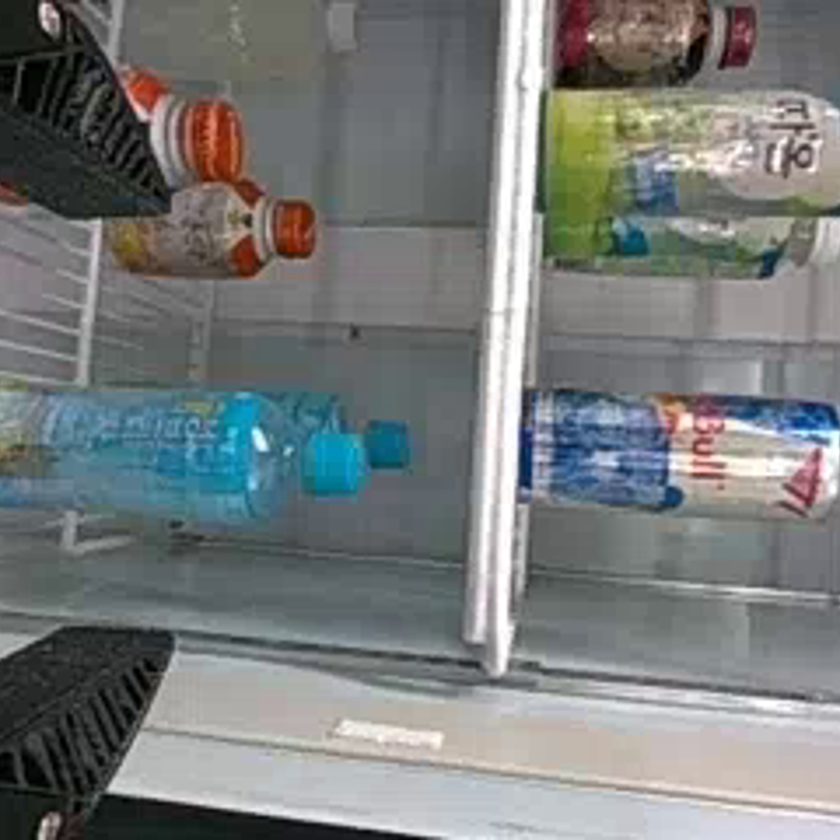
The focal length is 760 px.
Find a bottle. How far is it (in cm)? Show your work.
Position in the image: (194, 456)
Edge pixels: (146, 513), (154, 390)
Apparent size = sqrt((154 - 146)^2 + (513 - 390)^2) = 123 px
True size ≈ 5.8 cm
Depth = focal length * true size / apparent size = 760 * 5.8 / 123 = 35.8 cm
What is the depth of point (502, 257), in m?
0.280
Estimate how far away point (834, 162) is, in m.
0.318
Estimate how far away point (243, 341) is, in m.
0.653
